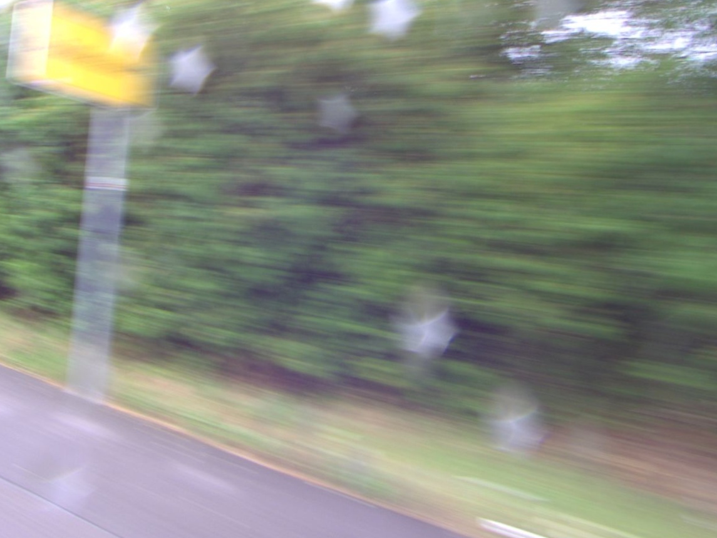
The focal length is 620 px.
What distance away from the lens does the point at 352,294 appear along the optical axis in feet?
16.3

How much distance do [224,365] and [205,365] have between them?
0.18 meters

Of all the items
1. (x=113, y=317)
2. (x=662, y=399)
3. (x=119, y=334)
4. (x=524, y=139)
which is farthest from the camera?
(x=119, y=334)

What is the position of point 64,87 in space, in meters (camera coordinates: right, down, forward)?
(-2.23, -1.33, 4.56)

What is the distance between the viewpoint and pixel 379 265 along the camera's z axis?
16.0ft

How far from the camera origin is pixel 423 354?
17.1ft

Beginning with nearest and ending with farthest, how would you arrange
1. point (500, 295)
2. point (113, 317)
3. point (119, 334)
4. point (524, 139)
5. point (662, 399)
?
point (524, 139), point (662, 399), point (500, 295), point (113, 317), point (119, 334)

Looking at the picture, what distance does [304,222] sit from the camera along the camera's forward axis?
16.1ft

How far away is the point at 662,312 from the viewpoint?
5.06 m

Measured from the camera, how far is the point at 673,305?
486cm

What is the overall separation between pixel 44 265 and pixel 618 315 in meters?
5.84

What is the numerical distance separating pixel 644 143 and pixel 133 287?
179 inches

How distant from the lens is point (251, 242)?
5010 millimetres

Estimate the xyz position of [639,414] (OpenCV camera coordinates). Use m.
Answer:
(2.13, 1.07, 4.88)

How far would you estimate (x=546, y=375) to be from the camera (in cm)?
486

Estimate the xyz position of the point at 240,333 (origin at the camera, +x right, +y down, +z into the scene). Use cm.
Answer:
(-104, 54, 533)

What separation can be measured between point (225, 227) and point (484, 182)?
2.12m

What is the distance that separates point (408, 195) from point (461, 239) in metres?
0.51

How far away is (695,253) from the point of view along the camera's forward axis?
4.25 metres

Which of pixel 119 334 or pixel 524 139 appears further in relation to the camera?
pixel 119 334

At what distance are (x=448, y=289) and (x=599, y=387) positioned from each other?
145 cm

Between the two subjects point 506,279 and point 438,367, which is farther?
point 438,367
